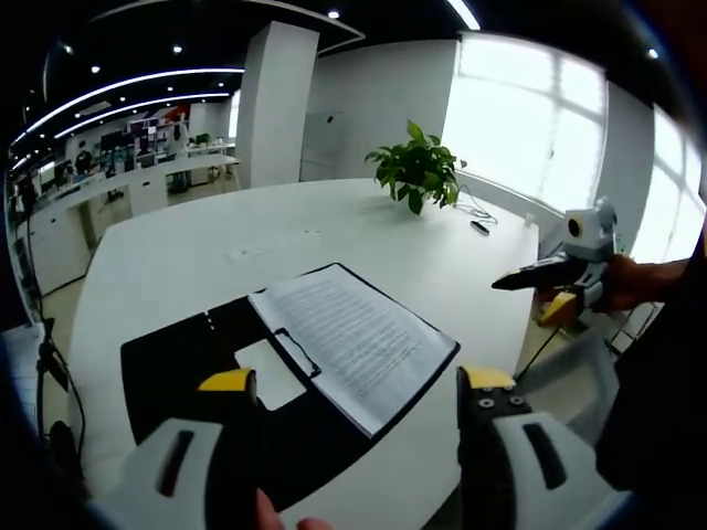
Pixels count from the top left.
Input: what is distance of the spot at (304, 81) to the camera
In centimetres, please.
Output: About 220.6 centimetres from the camera.
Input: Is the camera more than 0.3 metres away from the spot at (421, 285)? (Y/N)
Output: Y
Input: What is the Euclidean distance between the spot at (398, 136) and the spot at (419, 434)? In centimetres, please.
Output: They're about 285.8 centimetres apart.
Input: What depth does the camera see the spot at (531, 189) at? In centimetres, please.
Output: About 175.3 centimetres.
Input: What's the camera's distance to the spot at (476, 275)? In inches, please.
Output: Estimated at 22.9 inches.
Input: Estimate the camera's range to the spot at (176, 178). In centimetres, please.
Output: Depth: 314.8 centimetres.
